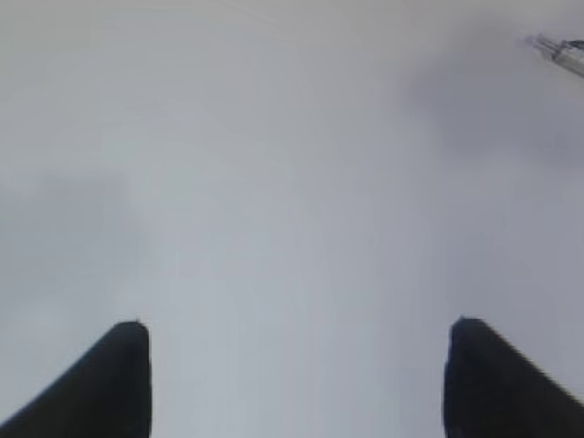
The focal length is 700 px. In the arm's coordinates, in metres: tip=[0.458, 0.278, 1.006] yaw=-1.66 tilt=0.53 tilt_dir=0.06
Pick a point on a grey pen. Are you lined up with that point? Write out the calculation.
Grey pen: at (581, 57)
Spot straight below the gripper: (330, 322)
Offset right in the picture ≈ 0.124 m
Offset up in the picture ≈ 0.131 m
Picture right, in the arm's axes = (cos(yaw), sin(yaw)) = (cos(-1.66), sin(-1.66)) = (-0.089, -0.996)
Picture up, in the arm's axes = (-sin(yaw), cos(yaw)) = (0.996, -0.089)
Move = offset right · picture right + offset up · picture up = 0.124 · (-0.089, -0.996) + 0.131 · (0.996, -0.089) = (0.119, -0.135) m
New position = tip + move = (0.458, 0.278) + (0.119, -0.135) = (0.577, 0.143) m
Length of the move = √(0.119² + (-0.135)²) = 0.180 m
Lined up (within 0.02 m)? 0.180 ≥ 0.02, so no
